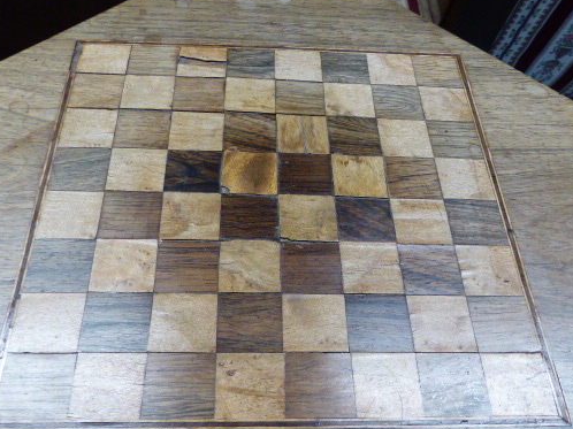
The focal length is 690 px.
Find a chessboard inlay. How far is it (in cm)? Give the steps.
Location: (268, 250)
Edge pixels: (29, 245), (517, 259)
Size in pixels = sqrt((517 - 29)^2 + (259 - 245)^2) = 488 px
True size: about 36.5 cm
Depth = focal length * true size / size in pixels = 690 * 36.5 / 488 = 51.6 cm
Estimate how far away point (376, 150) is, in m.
0.577
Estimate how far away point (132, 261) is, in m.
0.503
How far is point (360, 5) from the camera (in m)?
0.691
